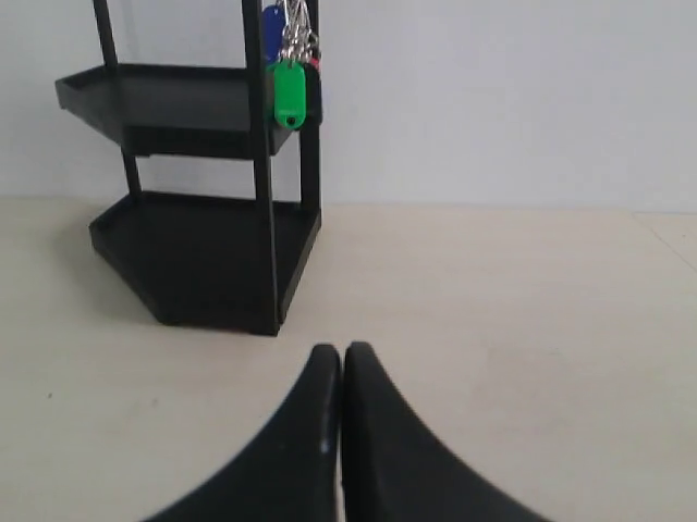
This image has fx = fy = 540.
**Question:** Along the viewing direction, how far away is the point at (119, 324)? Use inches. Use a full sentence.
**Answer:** The point at (119, 324) appears at a camera distance of 18.6 inches.

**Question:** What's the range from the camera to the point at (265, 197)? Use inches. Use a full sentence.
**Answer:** The estimated depth of the point at (265, 197) from the camera is 15.8 inches.

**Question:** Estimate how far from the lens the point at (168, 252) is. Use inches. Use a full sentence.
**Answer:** From the lens, the point at (168, 252) is about 22.0 inches away.

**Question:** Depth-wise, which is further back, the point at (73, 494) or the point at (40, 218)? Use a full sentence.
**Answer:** Measured from the camera, the farther of the point at (73, 494) and the point at (40, 218) is the point at (40, 218).

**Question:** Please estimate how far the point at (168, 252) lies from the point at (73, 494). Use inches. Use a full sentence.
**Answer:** As the crow flies, the point at (168, 252) to the point at (73, 494) is 10.8 inches.

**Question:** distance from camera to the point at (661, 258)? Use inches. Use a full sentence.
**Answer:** From the viewpoint of this photo, the point at (661, 258) is 23.3 inches away.

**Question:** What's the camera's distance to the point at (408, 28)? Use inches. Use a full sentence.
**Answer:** The point at (408, 28) is at a depth of 23.6 inches.

